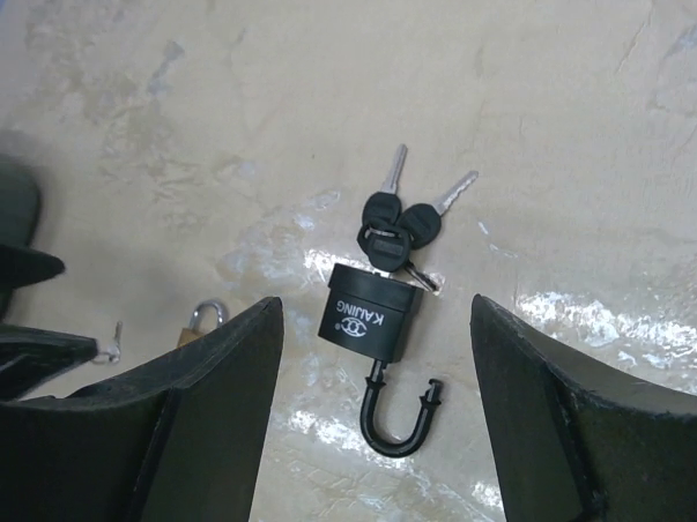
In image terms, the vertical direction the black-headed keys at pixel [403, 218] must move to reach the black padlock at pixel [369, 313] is down.
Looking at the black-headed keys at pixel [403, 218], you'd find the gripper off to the left in this shot.
